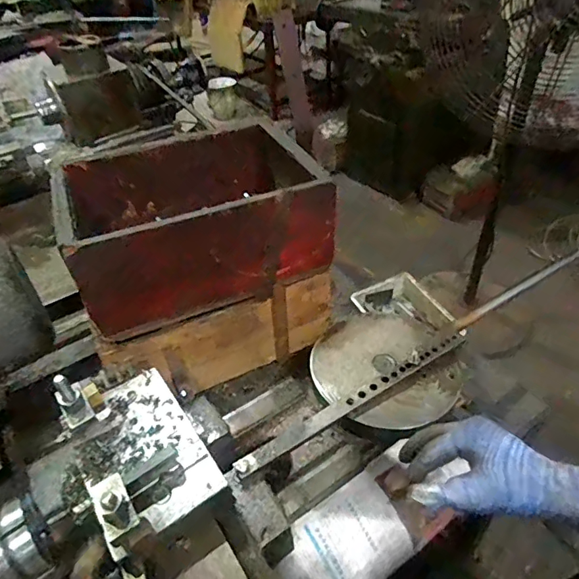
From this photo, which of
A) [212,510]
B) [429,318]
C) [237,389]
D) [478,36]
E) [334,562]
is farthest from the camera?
[478,36]

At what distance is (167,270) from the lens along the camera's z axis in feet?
1.986

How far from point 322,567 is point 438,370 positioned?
0.273m

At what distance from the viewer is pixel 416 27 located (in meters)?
1.922

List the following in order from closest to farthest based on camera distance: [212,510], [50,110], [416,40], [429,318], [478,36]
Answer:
[212,510] < [429,318] < [50,110] < [478,36] < [416,40]

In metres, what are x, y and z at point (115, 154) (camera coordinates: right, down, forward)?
(-0.264, -0.204, 0.711)

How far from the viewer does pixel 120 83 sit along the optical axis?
1201mm

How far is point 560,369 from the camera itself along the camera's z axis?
5.585ft

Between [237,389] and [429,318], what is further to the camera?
[429,318]

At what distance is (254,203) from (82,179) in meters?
0.289

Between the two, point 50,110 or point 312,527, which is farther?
point 50,110

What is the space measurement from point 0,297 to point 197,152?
37.3cm

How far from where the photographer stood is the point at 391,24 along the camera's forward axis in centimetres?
203.7

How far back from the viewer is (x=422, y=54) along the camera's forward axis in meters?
2.034

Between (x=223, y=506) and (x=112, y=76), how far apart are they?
3.652ft

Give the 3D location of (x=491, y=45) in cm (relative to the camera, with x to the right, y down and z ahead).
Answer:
(79.5, -96.1, 184.1)

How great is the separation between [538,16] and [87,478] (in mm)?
1294

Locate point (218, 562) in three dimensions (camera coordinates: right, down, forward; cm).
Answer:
(-6.4, 24.9, 42.7)

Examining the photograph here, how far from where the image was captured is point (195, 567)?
16.71 inches

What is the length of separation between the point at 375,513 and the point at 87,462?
1.118 feet

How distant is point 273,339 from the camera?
30.21 inches

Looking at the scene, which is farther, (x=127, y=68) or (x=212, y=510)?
(x=127, y=68)

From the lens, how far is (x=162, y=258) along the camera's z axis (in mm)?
593
